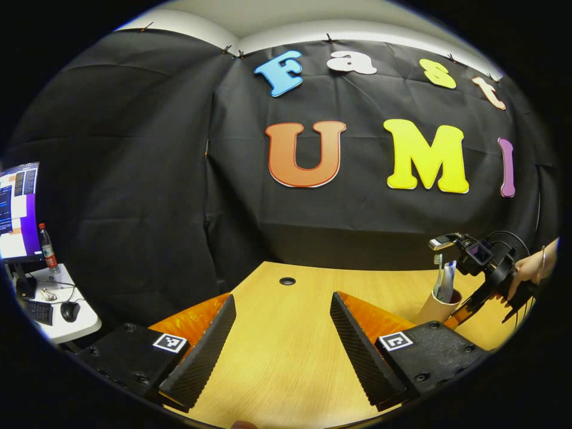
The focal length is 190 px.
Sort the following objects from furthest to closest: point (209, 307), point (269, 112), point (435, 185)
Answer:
point (269, 112), point (435, 185), point (209, 307)

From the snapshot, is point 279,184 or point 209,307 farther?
point 279,184

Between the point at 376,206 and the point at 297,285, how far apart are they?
407 mm

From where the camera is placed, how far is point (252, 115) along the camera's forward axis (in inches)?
27.94

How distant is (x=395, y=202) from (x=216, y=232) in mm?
711

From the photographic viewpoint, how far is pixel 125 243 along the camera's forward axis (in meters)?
0.508

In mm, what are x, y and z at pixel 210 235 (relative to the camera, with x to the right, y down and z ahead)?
(-319, 100, 752)

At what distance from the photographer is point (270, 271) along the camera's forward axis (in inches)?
25.87

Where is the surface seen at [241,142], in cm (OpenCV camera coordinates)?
(-18.1, -33.1, 70.7)

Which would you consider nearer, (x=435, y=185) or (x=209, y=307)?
(x=209, y=307)

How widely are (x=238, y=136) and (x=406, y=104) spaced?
2.344ft

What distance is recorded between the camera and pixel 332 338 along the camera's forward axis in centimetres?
30.7

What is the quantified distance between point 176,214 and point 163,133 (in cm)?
37.8

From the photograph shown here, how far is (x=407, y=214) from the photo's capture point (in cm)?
58.5

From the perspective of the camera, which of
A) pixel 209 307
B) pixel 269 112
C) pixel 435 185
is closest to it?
pixel 209 307

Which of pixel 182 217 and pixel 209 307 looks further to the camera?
pixel 182 217

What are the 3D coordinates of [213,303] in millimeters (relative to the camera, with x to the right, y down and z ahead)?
(-54, 74, 119)

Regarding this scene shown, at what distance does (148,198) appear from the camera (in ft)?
1.875

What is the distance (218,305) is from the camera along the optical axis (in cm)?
11.9

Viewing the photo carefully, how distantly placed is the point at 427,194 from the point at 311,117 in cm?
55.2

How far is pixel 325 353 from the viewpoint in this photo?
26.2cm

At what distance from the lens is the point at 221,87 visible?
70.6 centimetres

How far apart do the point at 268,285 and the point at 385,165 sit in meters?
0.611
